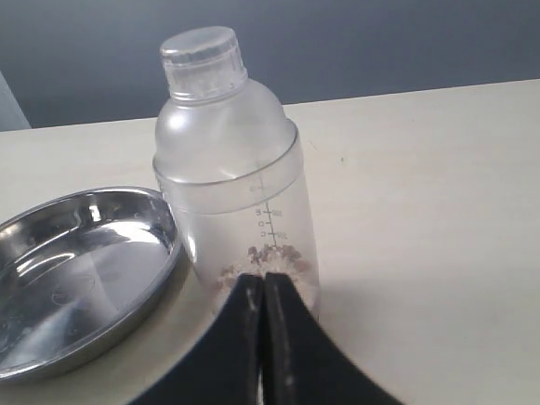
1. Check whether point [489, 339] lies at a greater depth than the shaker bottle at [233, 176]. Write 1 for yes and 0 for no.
1
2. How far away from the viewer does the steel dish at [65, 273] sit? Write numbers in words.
Sixteen inches.
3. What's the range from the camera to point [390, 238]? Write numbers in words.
Fifteen inches.
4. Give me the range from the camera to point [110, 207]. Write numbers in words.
Seventeen inches.
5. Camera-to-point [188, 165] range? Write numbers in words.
Nine inches.
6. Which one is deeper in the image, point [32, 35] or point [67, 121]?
Point [67, 121].
